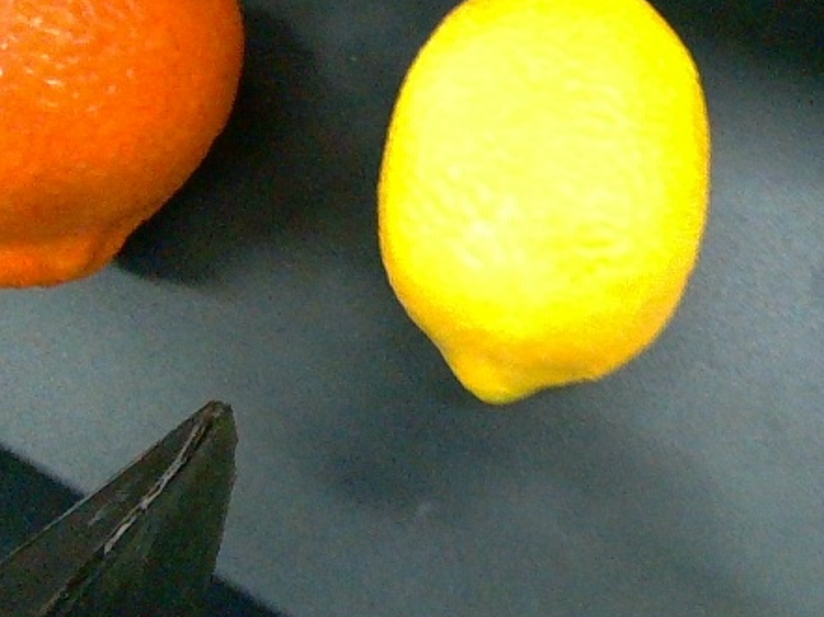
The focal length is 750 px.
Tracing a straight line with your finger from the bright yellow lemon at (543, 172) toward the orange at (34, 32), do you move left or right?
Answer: left
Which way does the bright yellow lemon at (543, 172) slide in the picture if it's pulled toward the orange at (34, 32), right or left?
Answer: left
